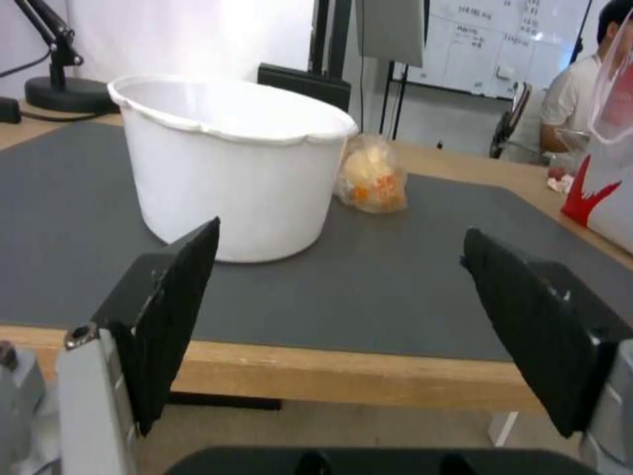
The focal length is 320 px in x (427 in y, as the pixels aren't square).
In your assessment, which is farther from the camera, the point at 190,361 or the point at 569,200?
the point at 569,200

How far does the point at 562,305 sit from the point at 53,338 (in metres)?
0.250

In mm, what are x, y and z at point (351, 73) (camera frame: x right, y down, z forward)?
(306, -1091, 2813)

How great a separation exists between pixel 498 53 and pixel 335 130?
10.408ft

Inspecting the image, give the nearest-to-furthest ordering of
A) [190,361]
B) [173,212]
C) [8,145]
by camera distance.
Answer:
1. [190,361]
2. [173,212]
3. [8,145]

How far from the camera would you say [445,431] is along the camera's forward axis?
1.189 m

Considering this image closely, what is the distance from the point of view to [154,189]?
256 millimetres

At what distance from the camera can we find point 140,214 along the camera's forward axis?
314 millimetres

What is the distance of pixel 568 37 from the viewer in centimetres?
283.1

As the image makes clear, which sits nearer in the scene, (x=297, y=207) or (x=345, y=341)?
(x=345, y=341)

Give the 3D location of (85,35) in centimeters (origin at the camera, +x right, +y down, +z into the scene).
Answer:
(-52.1, -34.2, 71.0)

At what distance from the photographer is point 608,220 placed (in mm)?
472

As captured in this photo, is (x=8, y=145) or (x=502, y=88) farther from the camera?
(x=502, y=88)

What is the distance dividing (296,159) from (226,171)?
5.3cm

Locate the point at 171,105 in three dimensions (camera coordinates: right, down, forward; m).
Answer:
(-0.165, -0.114, 0.362)

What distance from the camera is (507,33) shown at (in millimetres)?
2776

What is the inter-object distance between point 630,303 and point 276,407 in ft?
3.326

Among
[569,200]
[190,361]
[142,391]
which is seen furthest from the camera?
[569,200]

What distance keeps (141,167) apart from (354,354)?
0.201 meters

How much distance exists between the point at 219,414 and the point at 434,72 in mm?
2709

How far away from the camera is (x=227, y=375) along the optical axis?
0.688ft

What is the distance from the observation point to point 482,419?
126.2cm

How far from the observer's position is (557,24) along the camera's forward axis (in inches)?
109.61
